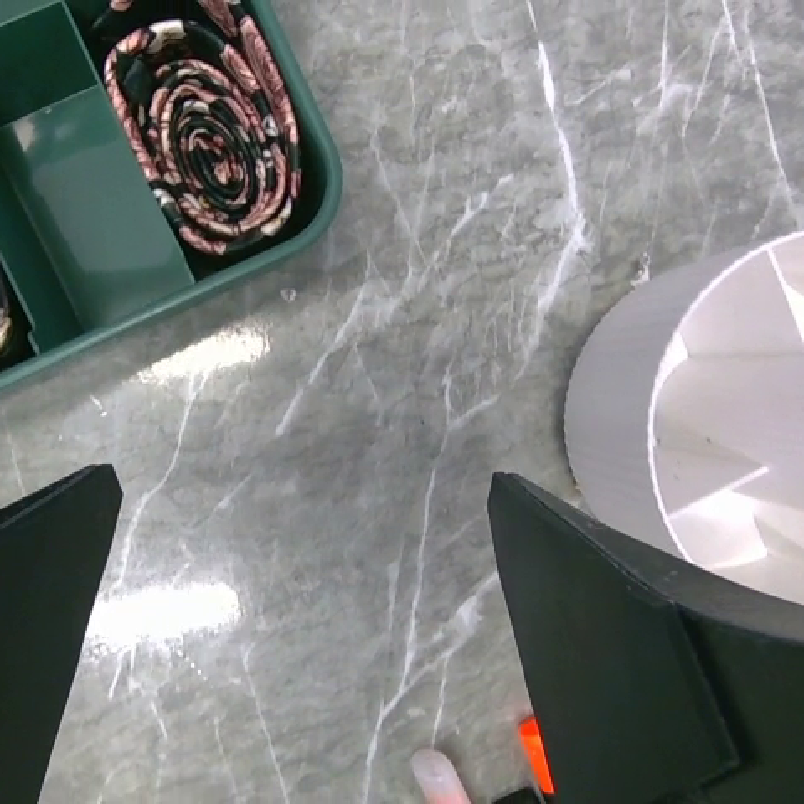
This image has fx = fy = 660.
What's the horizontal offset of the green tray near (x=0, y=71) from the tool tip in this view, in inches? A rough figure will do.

left: 5

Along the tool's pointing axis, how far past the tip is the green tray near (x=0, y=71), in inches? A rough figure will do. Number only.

7

